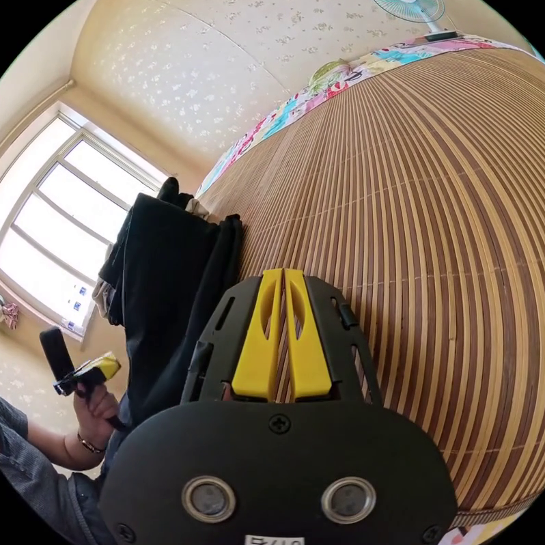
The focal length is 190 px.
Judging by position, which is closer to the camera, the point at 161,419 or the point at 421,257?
the point at 161,419

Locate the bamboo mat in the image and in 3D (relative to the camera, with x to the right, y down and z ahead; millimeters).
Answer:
(444, 228), at (151, -40, 125)

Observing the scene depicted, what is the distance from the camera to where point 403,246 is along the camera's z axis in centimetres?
15.1

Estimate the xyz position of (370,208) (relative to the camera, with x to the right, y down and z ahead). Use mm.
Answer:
(114, -75, 199)

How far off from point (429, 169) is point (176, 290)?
0.43m

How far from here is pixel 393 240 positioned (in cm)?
16.1

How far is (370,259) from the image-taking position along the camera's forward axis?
172 millimetres

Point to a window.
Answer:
[54,208]

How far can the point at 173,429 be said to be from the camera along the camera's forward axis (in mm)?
40

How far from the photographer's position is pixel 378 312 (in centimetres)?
14.4

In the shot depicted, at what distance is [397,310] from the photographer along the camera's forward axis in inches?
5.20

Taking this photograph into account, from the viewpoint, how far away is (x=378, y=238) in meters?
0.17

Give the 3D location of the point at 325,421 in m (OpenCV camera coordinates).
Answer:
(0.015, 0.042, 0.043)

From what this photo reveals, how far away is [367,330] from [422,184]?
168 millimetres

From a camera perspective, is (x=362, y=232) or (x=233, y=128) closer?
(x=362, y=232)

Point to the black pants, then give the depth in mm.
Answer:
(171, 291), 328 mm

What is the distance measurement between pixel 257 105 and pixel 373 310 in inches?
70.27

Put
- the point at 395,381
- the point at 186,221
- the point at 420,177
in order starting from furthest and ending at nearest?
the point at 186,221, the point at 420,177, the point at 395,381

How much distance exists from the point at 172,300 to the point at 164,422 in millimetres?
319

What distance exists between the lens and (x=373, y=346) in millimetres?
133
